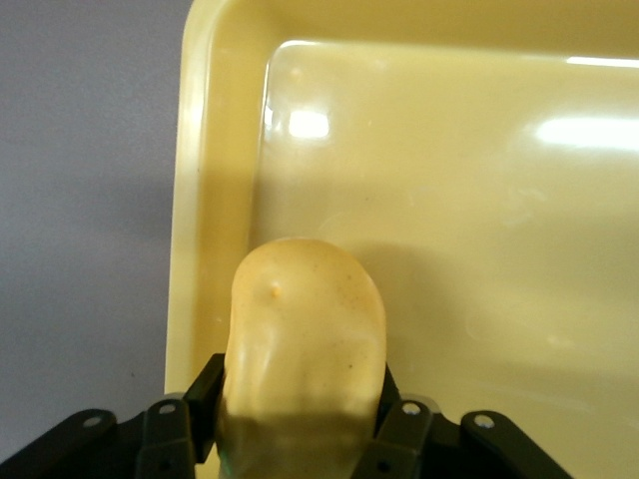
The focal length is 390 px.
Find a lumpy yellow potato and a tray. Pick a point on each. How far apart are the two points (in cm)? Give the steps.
Lumpy yellow potato: at (307, 348), depth ≈ 12.2 cm
Tray: at (451, 140), depth ≈ 17.3 cm
Offset in the image plane ≈ 10.2 cm
Depth offset = 17.3 − 12.2 = 5.1 cm
Straight-line distance = √(offset in the image plane² + depth offset²) = √(10.2² + 5.1²) = 11.4 cm
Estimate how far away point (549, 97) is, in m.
0.16
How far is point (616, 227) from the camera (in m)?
0.17
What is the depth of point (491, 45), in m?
0.16
